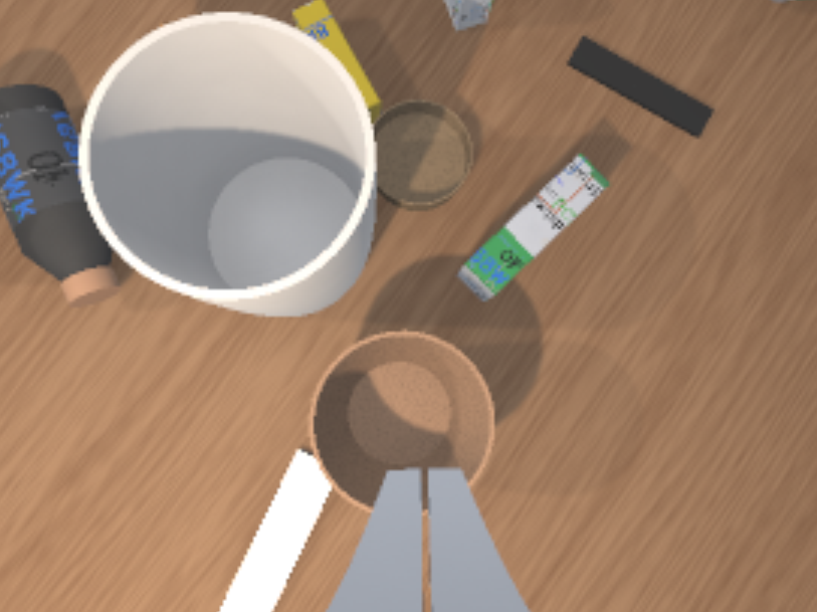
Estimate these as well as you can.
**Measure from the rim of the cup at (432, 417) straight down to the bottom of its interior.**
8.8 centimetres

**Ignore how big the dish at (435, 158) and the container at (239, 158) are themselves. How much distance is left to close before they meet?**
0.9 centimetres

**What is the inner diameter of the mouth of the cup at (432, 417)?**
9.0 centimetres

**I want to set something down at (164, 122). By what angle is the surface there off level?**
89 deg

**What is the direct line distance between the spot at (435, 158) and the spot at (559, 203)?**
9.3 centimetres

